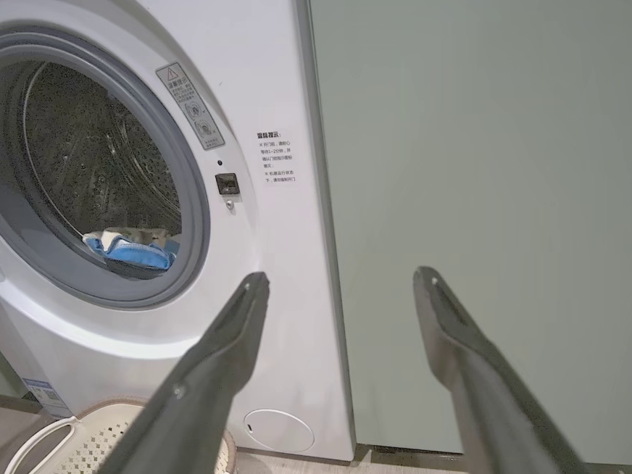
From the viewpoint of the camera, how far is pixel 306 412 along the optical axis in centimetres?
49.6

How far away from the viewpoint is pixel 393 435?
0.481m

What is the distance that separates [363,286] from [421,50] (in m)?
0.226

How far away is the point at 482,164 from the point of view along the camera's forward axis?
0.287 metres

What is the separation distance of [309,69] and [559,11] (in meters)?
0.186

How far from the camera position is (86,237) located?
1.738ft

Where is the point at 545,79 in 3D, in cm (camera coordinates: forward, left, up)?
(24.8, -17.2, 11.8)

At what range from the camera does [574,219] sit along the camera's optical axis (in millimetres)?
291

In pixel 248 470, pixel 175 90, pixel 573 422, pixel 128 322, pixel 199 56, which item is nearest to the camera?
pixel 199 56

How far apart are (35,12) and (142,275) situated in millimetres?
328

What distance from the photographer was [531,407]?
0.201ft

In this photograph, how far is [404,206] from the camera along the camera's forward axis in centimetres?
31.9

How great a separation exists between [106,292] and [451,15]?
1.712ft

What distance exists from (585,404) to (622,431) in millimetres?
74

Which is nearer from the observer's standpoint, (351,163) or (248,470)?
(351,163)

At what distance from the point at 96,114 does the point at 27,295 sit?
0.285m

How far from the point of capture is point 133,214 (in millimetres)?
538

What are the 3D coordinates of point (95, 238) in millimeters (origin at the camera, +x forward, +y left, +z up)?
(524, 315, -3)

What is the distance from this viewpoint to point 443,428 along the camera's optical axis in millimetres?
455

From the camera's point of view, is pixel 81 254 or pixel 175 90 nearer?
pixel 175 90

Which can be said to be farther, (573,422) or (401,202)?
(573,422)

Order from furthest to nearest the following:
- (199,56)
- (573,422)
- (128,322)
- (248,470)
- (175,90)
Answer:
(248,470) → (128,322) → (573,422) → (175,90) → (199,56)

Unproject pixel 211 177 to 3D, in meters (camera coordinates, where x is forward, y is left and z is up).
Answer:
(0.371, 0.106, 0.061)
